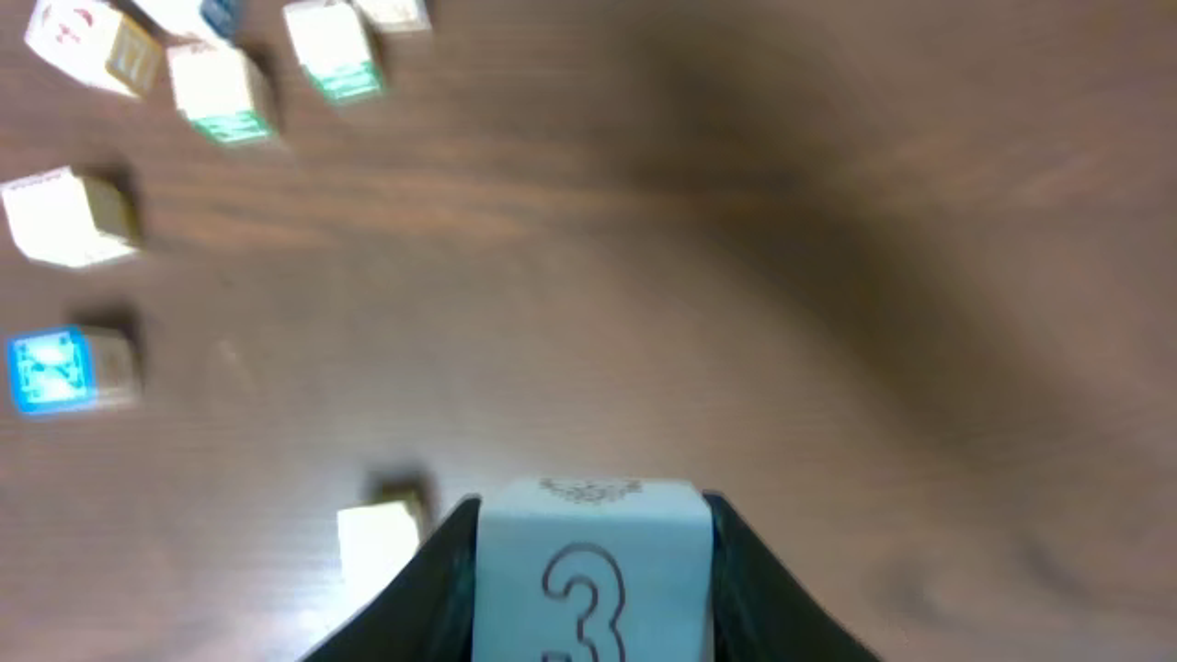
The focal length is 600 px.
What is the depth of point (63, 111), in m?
0.298
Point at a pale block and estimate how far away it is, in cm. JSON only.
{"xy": [594, 545], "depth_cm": 7.6}
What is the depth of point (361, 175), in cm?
30.6
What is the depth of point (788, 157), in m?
0.322
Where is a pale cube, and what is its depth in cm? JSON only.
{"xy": [217, 83], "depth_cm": 27.4}
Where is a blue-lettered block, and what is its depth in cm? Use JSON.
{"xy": [70, 361], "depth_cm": 25.7}
